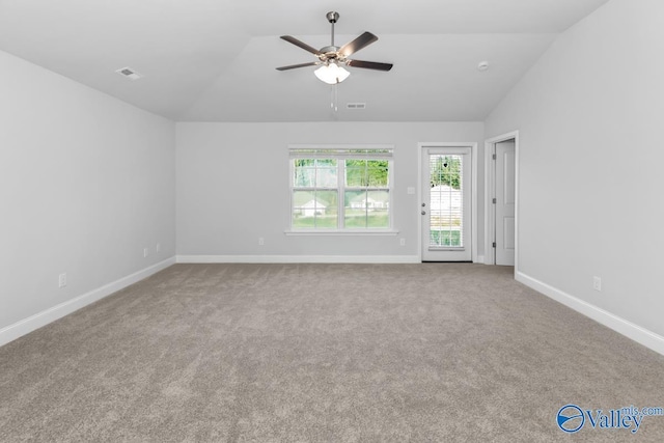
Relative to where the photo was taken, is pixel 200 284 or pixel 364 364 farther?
pixel 200 284

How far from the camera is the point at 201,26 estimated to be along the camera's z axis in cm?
323

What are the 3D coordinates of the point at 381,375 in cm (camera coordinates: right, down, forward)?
(32, 99, 218)

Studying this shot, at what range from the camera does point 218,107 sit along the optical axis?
5277mm

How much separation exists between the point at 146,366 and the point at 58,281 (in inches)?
69.0

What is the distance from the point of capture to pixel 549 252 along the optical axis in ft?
12.9

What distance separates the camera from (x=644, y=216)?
269cm

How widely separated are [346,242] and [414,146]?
6.61ft

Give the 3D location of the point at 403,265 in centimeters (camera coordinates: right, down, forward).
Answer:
(120, 74, 575)

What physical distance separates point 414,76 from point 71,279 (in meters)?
4.67

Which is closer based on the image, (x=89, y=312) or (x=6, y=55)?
(x=6, y=55)

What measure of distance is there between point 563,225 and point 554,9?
213 cm

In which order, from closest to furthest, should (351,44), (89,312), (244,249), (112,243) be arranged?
(351,44) < (89,312) < (112,243) < (244,249)

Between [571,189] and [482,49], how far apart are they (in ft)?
6.25

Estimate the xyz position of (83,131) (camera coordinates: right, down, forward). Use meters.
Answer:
(-2.62, -0.95, 3.58)

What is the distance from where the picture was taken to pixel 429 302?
3715 mm

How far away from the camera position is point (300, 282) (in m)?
4.54

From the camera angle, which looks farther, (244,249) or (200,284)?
(244,249)

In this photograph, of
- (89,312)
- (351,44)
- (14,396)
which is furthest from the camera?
(89,312)

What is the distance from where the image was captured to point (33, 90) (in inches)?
117

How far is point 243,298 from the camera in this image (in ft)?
12.6

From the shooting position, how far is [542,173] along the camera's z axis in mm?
4051

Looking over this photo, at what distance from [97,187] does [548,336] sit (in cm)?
471
